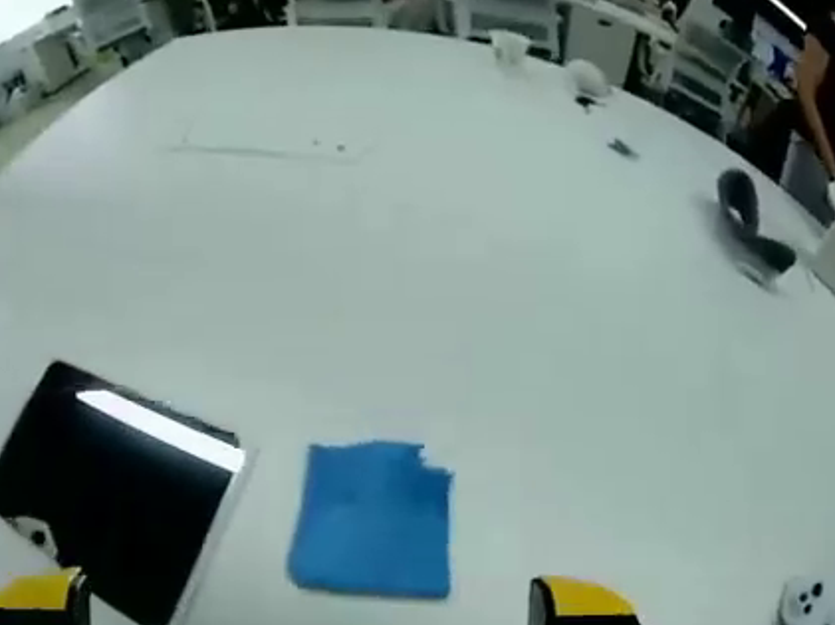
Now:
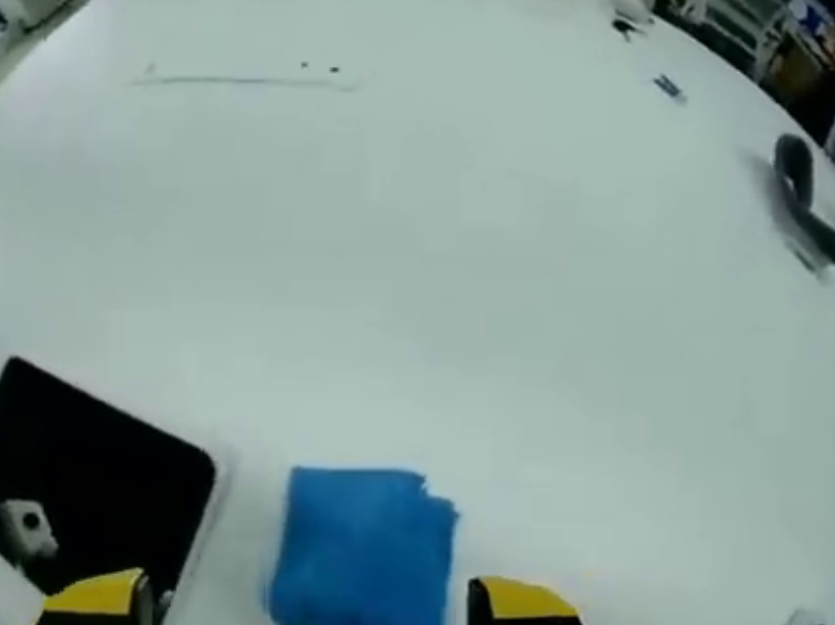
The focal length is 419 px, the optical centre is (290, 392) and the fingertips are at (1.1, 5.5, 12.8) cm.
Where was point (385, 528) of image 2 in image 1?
[390, 493]
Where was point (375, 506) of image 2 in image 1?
[381, 475]
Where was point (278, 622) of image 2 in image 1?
[295, 579]
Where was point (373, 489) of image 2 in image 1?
[380, 460]
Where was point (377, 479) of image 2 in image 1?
[383, 451]
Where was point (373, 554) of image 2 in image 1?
[381, 516]
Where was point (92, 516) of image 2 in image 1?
[117, 499]
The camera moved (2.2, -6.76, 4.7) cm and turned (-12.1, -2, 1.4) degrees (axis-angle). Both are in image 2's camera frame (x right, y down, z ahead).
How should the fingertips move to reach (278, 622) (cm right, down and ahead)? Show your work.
Same point in image 1: (295, 579)
Lens distortion: too large to triangulate
Depth ≈ 22.0 cm
Right of the camera ≈ -0.7 cm
Down from the camera ≈ 13.5 cm
From the fingertips = (right, down, depth) - fingertips = (-0.7, 13.5, 22.0) - (1.1, 5.5, 12.8) = (-1.8, 8.0, 9.2) cm
Between the fingers? no
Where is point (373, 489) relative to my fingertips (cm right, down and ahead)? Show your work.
Same point in image 1: (380, 460)
Lens distortion: small
Corrected for the turn = (380, 460) rotated by (12.1, 2, -1.4) degrees = (395, 369)
Disparity in y = 369 - 489 = -120 px
Pixels from centre = 369 - 392 = -23 px
Depth = (focal length · move down - pixels from centre · move ahead) / disparity = (419 · (-6.76) - (-23) · 4.7) / (-120) = (-2832.44 - (-108.1)) / (-120) = -2724.34 / (-120) = 22.7 cm
Right of the camera ≈ 4.7 cm
Down from the camera ≈ 5.4 cm
From the fingertips = (right, down, depth) - fingertips = (4.7, 5.4, 22.7) - (1.1, 5.5, 12.8) = (3.6, -0.1, 9.9) cm
Between the fingers? no
